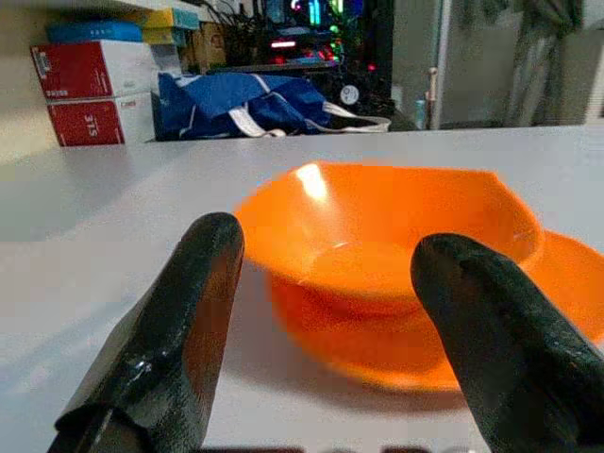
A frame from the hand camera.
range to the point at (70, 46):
72.8 cm
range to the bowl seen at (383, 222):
29.5 cm
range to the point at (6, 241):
37.0 cm
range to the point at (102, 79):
74.3 cm
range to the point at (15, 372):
20.6 cm
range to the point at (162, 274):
7.2 cm
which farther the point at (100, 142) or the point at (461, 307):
the point at (100, 142)
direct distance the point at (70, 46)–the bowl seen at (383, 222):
74.6 cm
